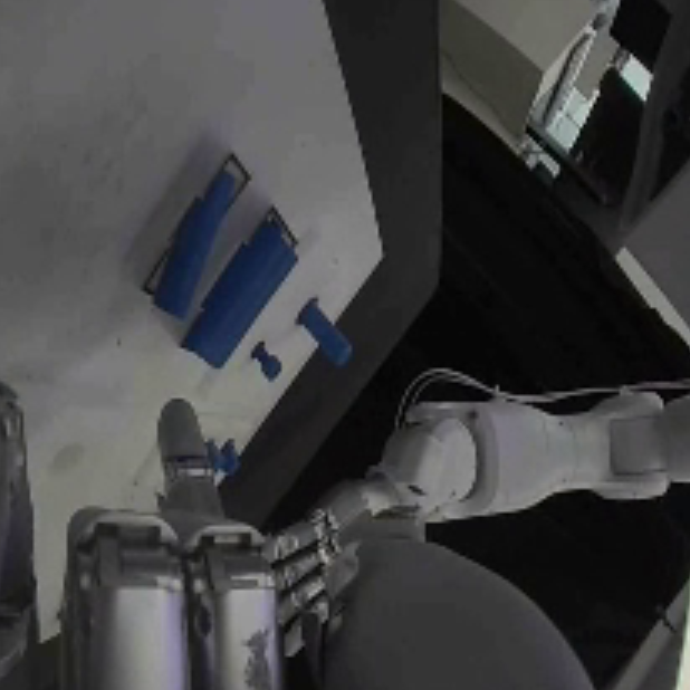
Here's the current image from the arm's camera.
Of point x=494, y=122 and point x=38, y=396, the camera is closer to point x=38, y=396.
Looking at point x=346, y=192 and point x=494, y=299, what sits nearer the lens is point x=346, y=192.
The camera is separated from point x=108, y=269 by 0.155m.
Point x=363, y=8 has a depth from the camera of 0.197m.
